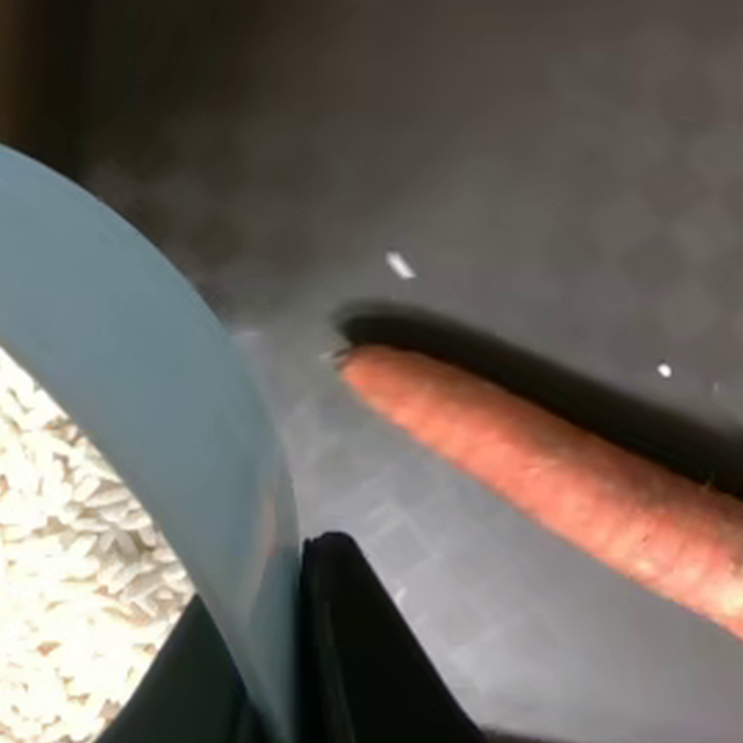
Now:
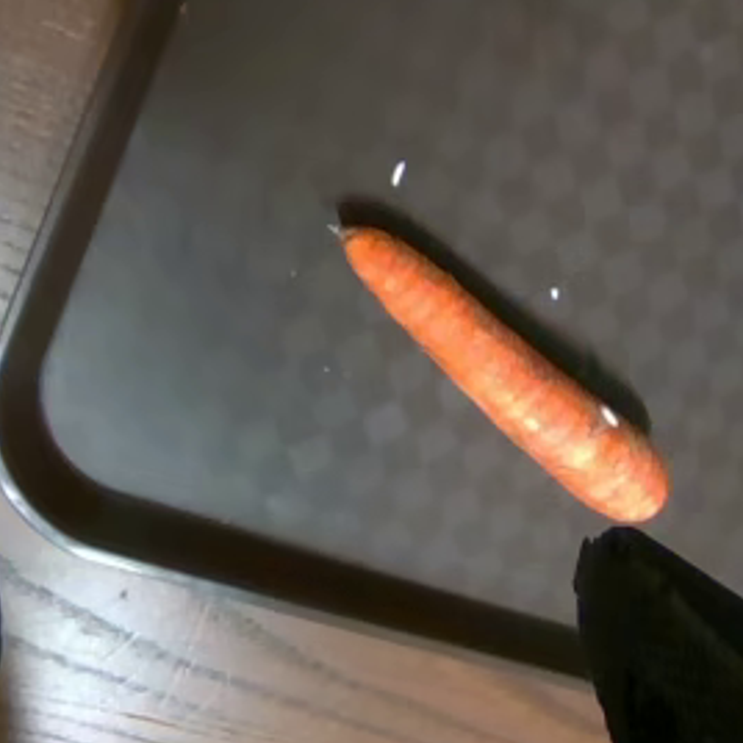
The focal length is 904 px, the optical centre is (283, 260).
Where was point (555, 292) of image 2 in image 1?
[666, 368]
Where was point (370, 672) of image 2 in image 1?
out of view
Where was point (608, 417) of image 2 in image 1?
out of view
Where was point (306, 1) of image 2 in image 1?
[222, 91]
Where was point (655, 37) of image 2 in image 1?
out of view
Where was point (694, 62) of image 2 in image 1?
out of view
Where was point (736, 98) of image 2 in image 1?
out of view
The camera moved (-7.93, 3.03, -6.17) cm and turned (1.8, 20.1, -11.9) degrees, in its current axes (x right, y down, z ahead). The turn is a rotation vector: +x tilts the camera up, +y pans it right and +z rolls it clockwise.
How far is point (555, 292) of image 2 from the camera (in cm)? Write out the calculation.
Same point in image 1: (666, 368)
Lens distortion: small
Corrected for the turn = (666, 368) rotated by (-1.8, -20.1, 11.9) degrees = (301, 428)
Parallax in x = 301 − 555 = -254 px
Pixels from centre = 301 − 283 = 18 px
Depth = (focal length × move right − pixels from centre × move ahead) ÷ parallax = (904 × (-7.93) − 18 × (-6.17)) ÷ (-254) = (-7168.72 − (-111.06)) ÷ (-254) = -7057.66 ÷ (-254) = 27.8 cm
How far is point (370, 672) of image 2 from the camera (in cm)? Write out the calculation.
Same point in image 1: out of view, so can't triangulate
Depth by eye ≈ 29.8 cm
